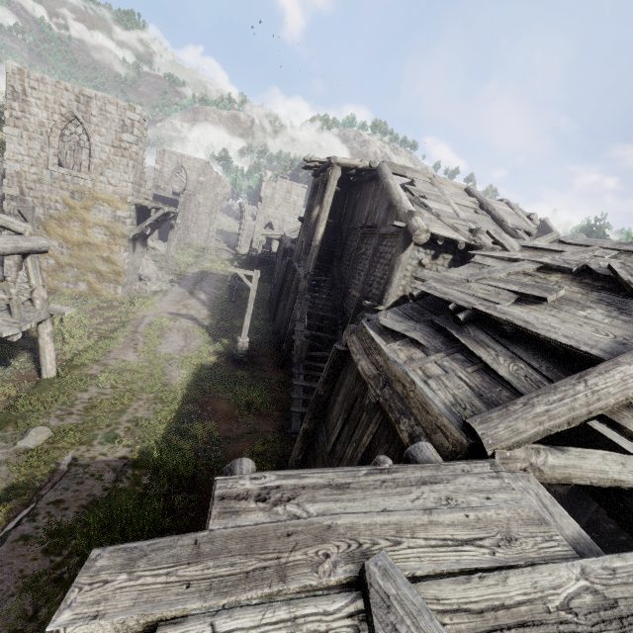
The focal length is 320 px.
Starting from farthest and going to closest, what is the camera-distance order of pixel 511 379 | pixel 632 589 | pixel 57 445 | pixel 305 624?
pixel 57 445 → pixel 511 379 → pixel 632 589 → pixel 305 624

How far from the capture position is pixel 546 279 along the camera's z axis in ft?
19.0

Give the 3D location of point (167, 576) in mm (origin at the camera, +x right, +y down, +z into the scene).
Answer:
(-926, 1616, 1970)

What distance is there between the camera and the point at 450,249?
37.3ft

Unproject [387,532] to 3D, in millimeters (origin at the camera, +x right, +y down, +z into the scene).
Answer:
(516, 1576, 2309)

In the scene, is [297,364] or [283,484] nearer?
[283,484]

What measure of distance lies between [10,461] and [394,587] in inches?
402

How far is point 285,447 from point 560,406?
353 inches

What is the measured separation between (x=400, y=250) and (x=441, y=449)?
8.26 meters

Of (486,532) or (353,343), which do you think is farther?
(353,343)

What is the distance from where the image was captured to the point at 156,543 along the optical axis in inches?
85.9

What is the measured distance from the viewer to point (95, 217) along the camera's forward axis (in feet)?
61.1

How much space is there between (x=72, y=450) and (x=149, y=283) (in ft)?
57.1

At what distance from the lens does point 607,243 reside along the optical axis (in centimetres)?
627

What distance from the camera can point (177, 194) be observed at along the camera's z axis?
45469 millimetres

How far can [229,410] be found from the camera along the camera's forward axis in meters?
12.3

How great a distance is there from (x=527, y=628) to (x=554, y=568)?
0.51 meters

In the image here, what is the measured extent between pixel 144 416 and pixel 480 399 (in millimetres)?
10434

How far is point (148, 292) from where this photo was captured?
75.0ft

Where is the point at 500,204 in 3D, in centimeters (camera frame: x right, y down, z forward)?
(928, -565, 1592)

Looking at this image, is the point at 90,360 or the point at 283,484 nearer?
the point at 283,484

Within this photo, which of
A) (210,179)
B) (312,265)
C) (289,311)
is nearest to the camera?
(312,265)

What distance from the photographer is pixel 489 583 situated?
77.5 inches
